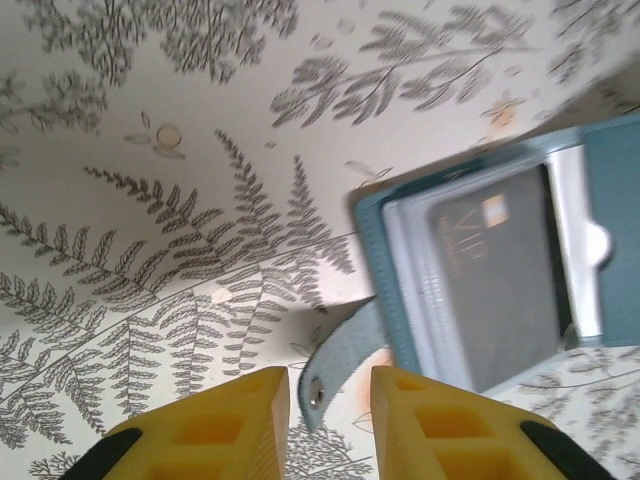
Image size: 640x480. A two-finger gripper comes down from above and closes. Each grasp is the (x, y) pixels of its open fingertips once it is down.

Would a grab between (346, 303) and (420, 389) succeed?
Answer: No

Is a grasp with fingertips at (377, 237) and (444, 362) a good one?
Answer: No

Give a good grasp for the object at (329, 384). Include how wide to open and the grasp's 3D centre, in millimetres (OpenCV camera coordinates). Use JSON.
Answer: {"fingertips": [[280, 331], [344, 423]], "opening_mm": 51, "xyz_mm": [-4, 55, 154]}

